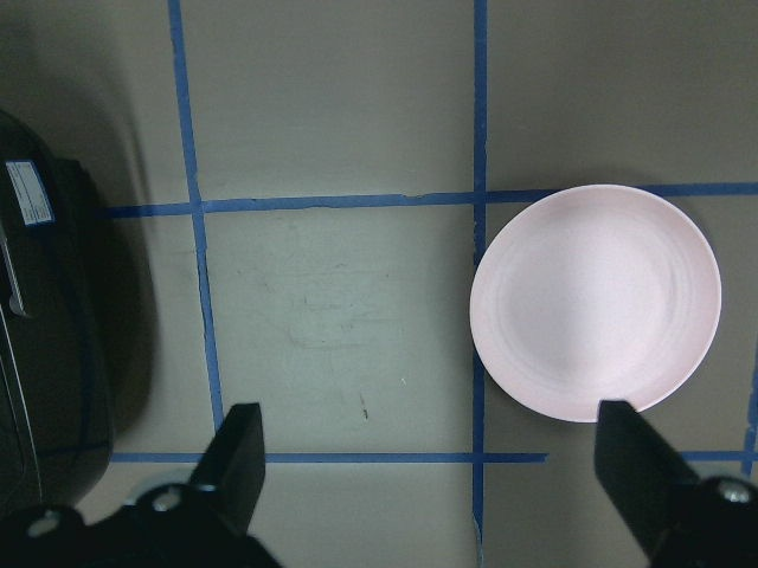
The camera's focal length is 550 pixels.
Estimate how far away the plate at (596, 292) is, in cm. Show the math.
True size ≈ 19.7 cm
Opposite edges: (472, 330), (718, 273)
Size in pixels = √((718 - 472)² + (330 - 273)²) = 253 px
Distance = focal length · true size / size in pixels = 550 · 19.7 / 253 = 42.8 cm
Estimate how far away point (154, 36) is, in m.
0.441
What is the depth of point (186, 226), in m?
0.475
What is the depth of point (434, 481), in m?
0.517
